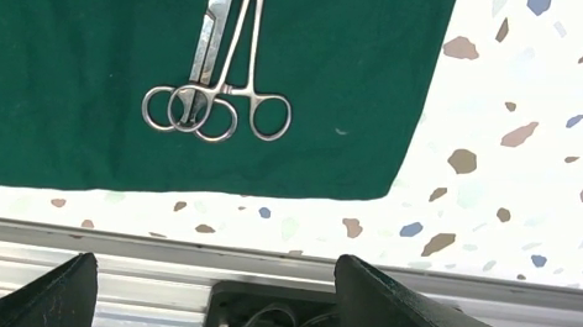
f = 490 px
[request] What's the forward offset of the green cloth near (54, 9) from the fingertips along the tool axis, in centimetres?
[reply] 14.9 cm
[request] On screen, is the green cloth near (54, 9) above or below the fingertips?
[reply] Above
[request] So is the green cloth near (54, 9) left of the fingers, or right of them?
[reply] Left
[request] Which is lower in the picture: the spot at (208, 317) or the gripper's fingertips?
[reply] The spot at (208, 317)
